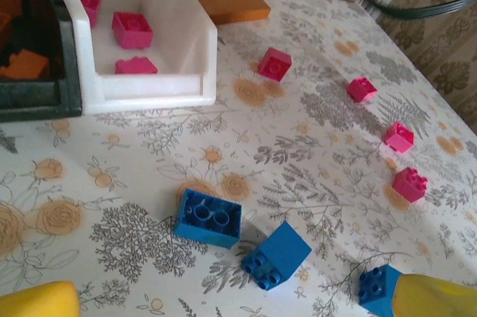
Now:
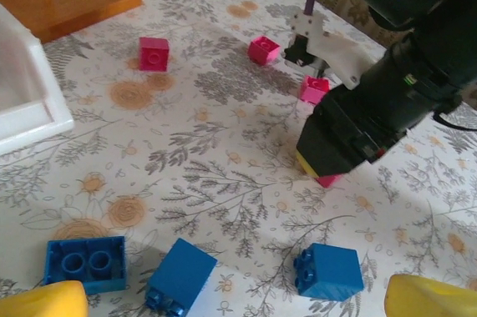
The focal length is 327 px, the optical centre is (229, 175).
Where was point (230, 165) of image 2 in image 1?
[319, 178]
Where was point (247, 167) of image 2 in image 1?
[333, 184]
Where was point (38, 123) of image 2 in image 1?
[192, 92]
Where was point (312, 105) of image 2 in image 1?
[393, 150]
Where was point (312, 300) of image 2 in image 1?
[369, 313]
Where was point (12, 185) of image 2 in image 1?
[153, 135]
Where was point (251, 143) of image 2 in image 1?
[338, 165]
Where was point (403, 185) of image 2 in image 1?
[459, 246]
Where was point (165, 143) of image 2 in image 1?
[272, 142]
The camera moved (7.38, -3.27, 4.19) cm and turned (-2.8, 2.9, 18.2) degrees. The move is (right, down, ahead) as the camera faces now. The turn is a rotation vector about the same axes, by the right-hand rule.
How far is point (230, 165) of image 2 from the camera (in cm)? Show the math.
Same point in image 1: (319, 178)
Lens distortion: small
Without the rotation = (319, 178) rotated by (2.8, -2.9, -18.2) degrees = (296, 137)
Disparity in x = 296 − 230 = 66 px
Pixels from centre = 296 − 229 = 67 px
Depth = (focal length × move right − pixels from centre × move ahead) ÷ disparity = (327 × 7.38 − 67 × 4.19) ÷ 66 = (2413.26 − 280.73) ÷ 66 = 2132.53 ÷ 66 = 32.3 cm
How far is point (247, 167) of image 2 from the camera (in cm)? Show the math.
Same point in image 1: (333, 184)
Lens distortion: small
Without the rotation = (333, 184) rotated by (2.8, -2.9, -18.2) degrees = (311, 138)
Disparity in x = 311 − 247 = 64 px
Pixels from centre = 311 − 229 = 82 px
Depth = (focal length × move right − pixels from centre × move ahead) ÷ disparity = (327 × 7.38 − 82 × 4.19) ÷ 64 = (2413.26 − 343.58) ÷ 64 = 2069.68 ÷ 64 = 32.3 cm
